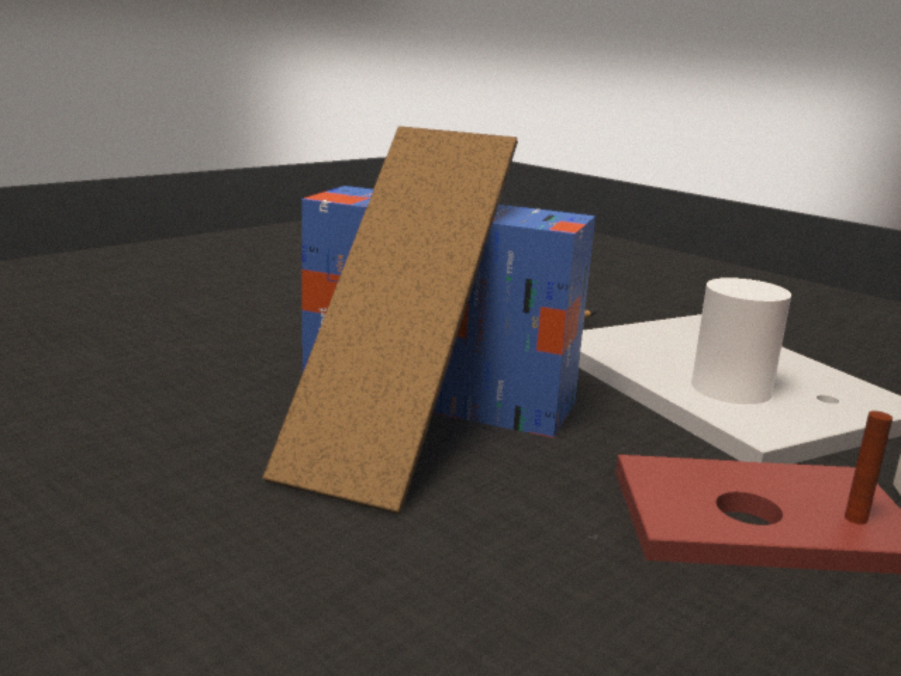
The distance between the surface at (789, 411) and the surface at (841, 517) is 9.9 centimeters.
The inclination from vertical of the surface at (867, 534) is 90°.
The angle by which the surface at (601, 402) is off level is 0°.
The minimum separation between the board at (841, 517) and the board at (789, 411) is 0.8 centimeters.
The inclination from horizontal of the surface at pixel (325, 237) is 90°.
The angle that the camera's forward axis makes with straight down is 71°.
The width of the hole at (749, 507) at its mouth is 2.5 centimeters.
